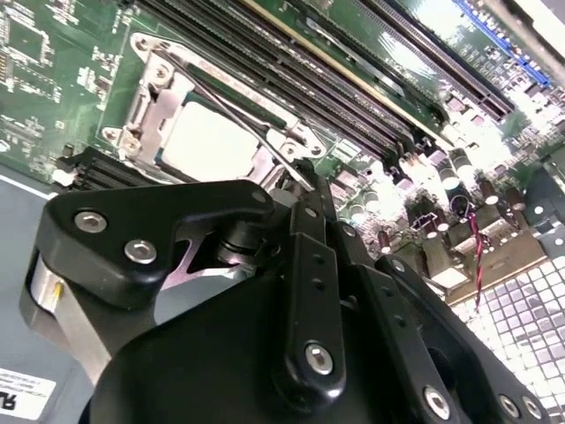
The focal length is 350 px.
The estimated depth of the spot at (494,175) from the camera is 7 in.
Measured from the camera, the spot at (476,341) is 4 in away.
Looking through the camera, the spot at (218,224) is about 4 in away.
The spot at (397,122) lies at roughly 7 in from the camera.
The distance of the spot at (327,358) from the spot at (494,175) is about 7 in.
The Euclidean distance from the spot at (476,341) to the spot at (399,170) measures 4 in.
